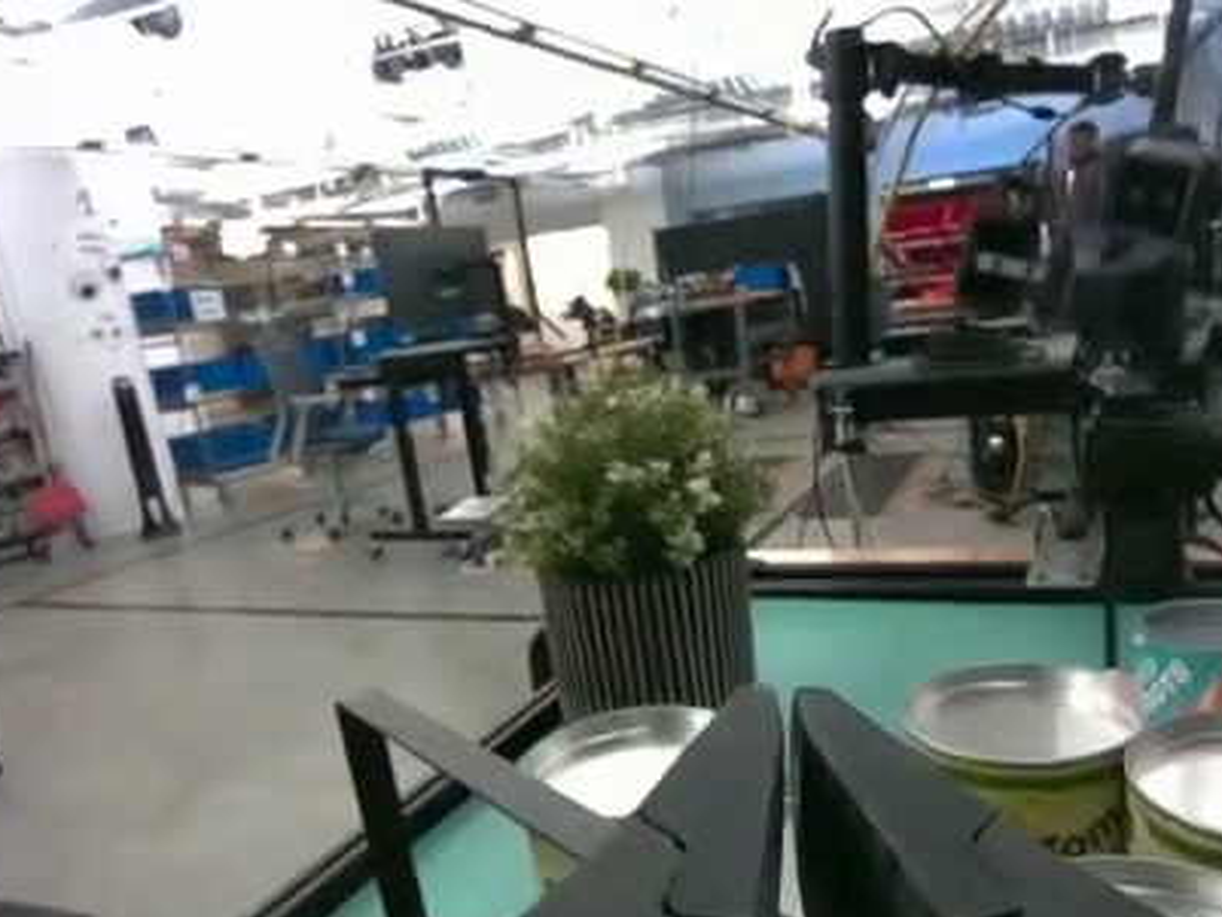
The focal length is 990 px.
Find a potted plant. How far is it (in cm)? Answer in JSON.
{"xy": [641, 492], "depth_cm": 54.3}
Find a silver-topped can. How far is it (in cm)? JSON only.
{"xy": [1205, 638], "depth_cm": 42.1}
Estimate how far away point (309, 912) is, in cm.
46.9
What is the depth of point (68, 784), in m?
2.755
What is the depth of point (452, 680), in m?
3.137
